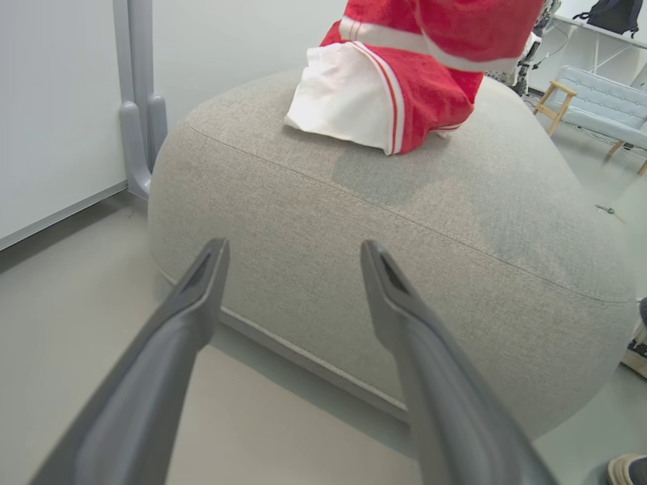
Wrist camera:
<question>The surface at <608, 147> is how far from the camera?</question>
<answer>Somewhere near 257 centimeters.</answer>
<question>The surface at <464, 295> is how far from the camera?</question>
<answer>Somewhere near 31 centimeters.</answer>
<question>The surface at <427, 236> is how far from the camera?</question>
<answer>Somewhere near 32 centimeters.</answer>
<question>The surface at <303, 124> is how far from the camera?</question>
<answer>Somewhere near 34 centimeters.</answer>
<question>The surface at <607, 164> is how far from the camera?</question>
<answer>Somewhere near 225 centimeters.</answer>
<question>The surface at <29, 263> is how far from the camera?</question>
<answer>Somewhere near 51 centimeters.</answer>
